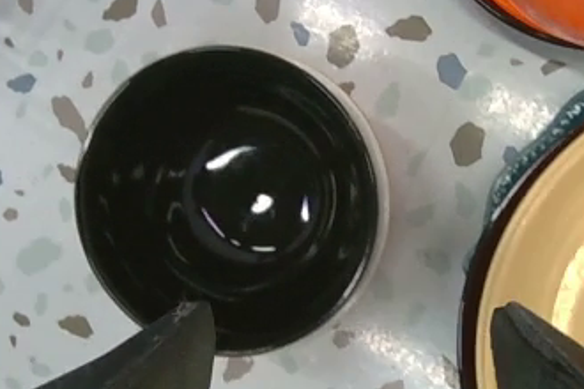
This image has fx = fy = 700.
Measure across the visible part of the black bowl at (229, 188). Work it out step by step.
True size ~ 11.2 cm
Edge pixels: (87, 146), (377, 251)
Size in pixels = sqrt((377 - 87)**2 + (251 - 146)**2) = 308 px
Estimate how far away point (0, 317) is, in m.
0.356
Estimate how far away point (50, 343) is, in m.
0.351
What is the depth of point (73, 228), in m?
0.344
